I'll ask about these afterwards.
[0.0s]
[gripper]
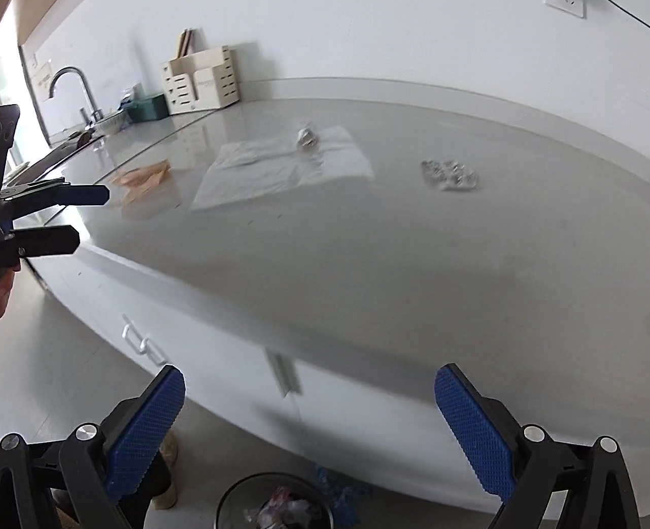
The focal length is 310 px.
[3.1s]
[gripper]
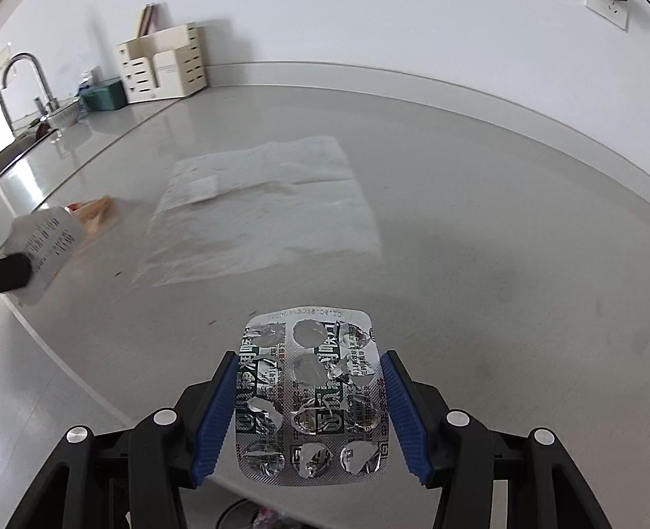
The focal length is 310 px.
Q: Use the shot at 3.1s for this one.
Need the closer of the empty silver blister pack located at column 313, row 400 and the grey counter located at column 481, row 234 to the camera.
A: the empty silver blister pack
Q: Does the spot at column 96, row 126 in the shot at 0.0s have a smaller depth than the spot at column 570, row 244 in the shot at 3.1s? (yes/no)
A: no
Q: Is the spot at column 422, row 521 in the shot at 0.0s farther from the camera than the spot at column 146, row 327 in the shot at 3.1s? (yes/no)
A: yes
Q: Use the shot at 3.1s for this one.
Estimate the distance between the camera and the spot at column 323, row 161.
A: approximately 32.0 cm
